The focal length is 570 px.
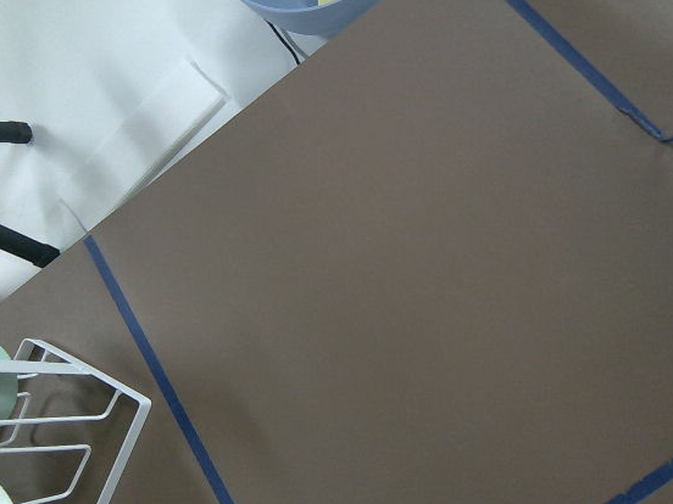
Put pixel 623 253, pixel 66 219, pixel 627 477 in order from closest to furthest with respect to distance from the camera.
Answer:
pixel 627 477 < pixel 623 253 < pixel 66 219

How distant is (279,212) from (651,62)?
291 millimetres

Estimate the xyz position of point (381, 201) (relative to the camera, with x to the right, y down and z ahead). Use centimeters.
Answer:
(3.4, -3.8, 43.1)

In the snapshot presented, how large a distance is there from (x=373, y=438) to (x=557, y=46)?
0.315m

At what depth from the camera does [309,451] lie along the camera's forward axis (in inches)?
15.92

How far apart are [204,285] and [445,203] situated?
7.91 inches

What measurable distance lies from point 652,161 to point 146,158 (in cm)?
47.9

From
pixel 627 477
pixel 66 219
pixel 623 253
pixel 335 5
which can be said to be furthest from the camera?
pixel 66 219

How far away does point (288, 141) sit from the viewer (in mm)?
465

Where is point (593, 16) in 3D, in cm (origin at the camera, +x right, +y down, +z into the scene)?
(18.9, -17.3, 41.7)

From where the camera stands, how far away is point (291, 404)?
416mm

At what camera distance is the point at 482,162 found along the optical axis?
41.6cm

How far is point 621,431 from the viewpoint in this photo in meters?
0.351

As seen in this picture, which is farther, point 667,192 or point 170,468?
point 170,468

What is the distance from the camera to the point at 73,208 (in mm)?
633

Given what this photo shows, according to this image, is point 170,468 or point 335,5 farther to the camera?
point 335,5

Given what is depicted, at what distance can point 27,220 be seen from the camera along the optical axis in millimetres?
651

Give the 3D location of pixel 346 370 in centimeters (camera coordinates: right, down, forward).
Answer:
(0.8, 8.6, 41.0)

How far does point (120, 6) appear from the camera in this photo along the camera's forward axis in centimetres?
67.9

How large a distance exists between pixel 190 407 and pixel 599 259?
0.317 meters

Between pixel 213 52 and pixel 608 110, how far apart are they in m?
0.410

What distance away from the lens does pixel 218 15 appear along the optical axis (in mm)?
632
